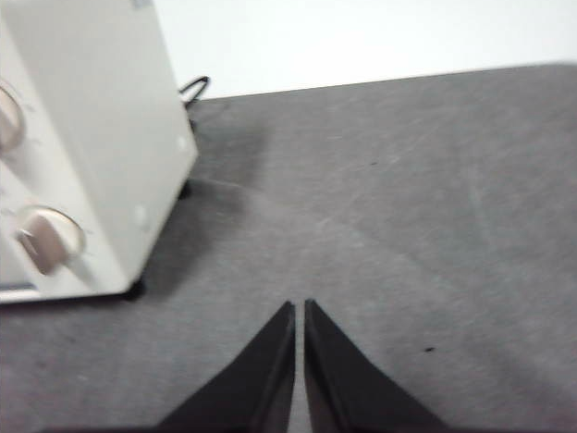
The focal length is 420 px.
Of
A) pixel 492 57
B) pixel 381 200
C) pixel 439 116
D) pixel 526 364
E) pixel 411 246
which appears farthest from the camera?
pixel 492 57

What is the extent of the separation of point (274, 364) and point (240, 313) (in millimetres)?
202

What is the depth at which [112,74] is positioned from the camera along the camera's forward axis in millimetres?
272

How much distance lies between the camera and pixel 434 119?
0.503 metres

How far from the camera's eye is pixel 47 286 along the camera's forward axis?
27.3 centimetres

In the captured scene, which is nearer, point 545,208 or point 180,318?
point 180,318

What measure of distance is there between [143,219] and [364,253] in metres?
0.163

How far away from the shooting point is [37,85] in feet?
0.666

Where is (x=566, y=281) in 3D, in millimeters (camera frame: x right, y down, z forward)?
(179, 42, 265)

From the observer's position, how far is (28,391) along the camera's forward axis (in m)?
0.253

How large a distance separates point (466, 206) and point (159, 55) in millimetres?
286

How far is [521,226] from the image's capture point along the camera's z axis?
1.038 ft

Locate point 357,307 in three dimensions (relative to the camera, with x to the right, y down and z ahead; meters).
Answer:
(0.045, 0.060, 0.272)

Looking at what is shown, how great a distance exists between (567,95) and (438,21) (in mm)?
203

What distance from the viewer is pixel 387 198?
14.69 inches

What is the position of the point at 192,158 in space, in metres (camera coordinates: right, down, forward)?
(-0.094, -0.057, 0.414)

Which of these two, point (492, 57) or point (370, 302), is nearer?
point (370, 302)

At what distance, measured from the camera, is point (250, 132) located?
0.545 meters

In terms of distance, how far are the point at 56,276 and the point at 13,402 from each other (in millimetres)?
76

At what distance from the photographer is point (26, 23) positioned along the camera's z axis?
19.5 centimetres

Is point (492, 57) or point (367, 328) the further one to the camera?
point (492, 57)

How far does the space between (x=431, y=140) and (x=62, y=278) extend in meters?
0.376

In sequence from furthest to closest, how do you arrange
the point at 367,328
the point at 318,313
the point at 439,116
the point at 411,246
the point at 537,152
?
the point at 439,116 > the point at 537,152 > the point at 411,246 > the point at 367,328 > the point at 318,313
